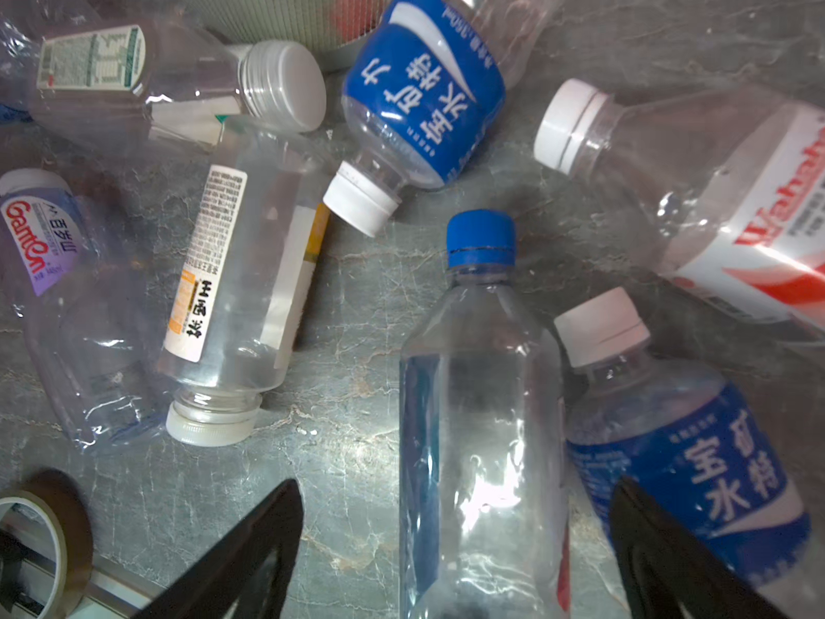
**Question:** In photo terms, if a rope tied to the white-capped bottle near (661, 424) is pulled leftwards, does the white-capped bottle near (661, 424) move toward the centre or away from the centre?
**Answer:** toward the centre

**Question:** If the white-capped bottle near (661, 424) stays put and the blue-capped bottle near (482, 493) is nudged so they separate, which way is the blue-capped bottle near (482, 493) nudged, right or left, as the camera sees it?
**Answer:** left

